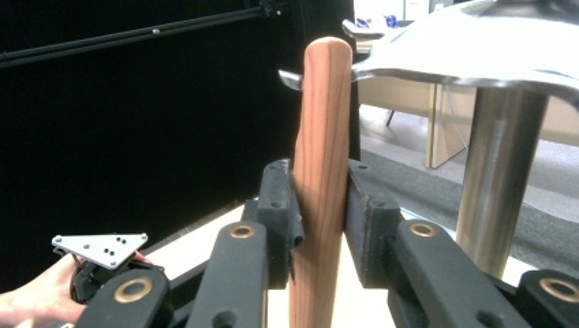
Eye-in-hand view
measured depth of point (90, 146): 111.6cm
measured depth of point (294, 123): 165.3cm
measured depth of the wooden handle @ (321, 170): 8.6cm
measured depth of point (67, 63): 100.8cm
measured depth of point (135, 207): 128.5cm
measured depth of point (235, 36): 131.5cm
